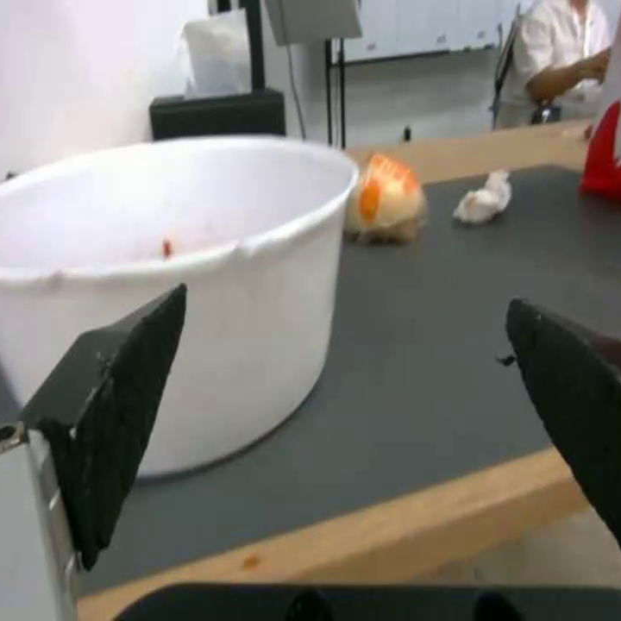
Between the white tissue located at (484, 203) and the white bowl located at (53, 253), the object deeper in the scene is the white tissue.
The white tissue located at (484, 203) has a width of 3.1 cm.
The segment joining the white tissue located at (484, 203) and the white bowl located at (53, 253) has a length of 39.4 cm.
